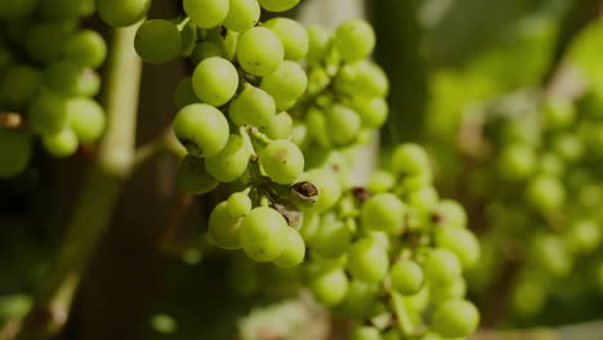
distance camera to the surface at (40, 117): 37.3 cm
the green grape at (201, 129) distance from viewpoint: 28.5 cm
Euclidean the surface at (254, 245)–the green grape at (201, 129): 3.1 cm
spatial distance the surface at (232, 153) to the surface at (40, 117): 10.2 cm
